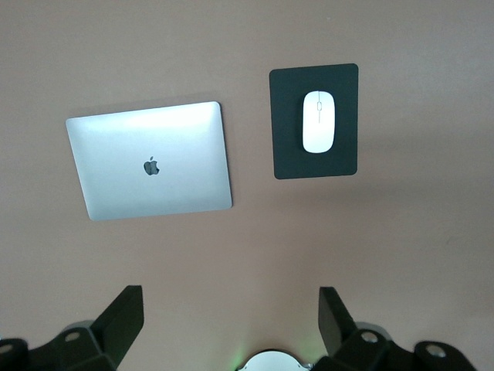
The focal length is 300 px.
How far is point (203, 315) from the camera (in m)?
0.684
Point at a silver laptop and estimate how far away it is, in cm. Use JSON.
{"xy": [147, 162], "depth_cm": 59.2}
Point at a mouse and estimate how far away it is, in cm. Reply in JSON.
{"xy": [318, 131], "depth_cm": 55.4}
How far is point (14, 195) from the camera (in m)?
0.625
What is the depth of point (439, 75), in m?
0.547
